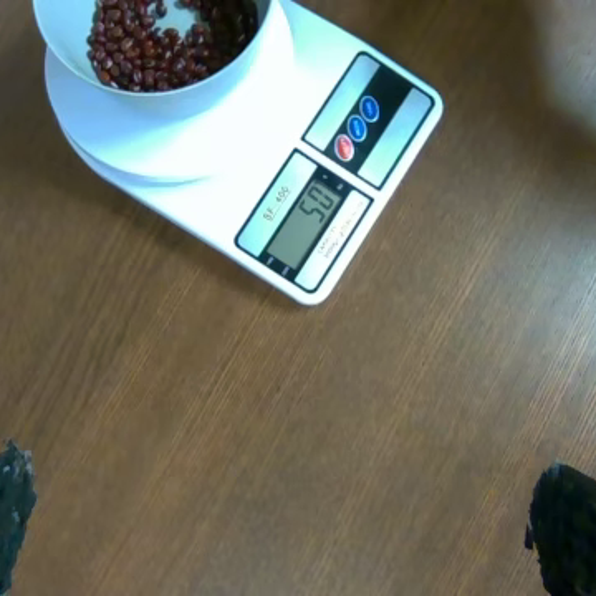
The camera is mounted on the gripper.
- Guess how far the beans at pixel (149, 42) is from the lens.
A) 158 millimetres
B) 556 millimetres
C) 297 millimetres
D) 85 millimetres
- C
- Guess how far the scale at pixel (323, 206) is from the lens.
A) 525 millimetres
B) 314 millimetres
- B
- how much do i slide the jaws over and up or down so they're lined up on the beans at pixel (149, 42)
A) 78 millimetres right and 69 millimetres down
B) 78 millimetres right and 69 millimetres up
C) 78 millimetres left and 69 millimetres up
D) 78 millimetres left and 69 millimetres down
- C
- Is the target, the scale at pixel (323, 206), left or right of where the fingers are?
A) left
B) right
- B
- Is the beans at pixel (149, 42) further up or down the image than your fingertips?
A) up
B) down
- A
